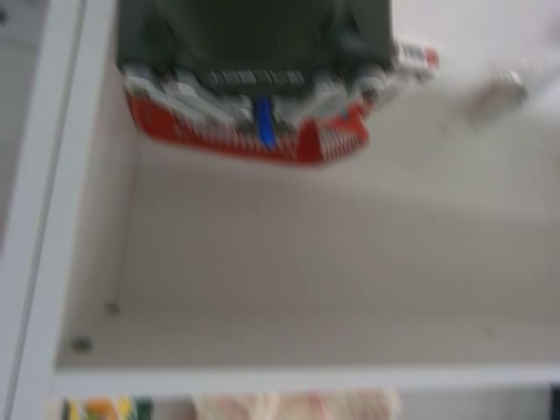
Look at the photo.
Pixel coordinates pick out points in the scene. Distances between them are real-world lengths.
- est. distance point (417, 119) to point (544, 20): 25.6 cm
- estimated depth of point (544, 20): 32.8 cm
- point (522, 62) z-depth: 39.5 cm
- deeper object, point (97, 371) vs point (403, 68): Point (403, 68)
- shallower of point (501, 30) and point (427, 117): Point (501, 30)
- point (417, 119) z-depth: 58.1 cm
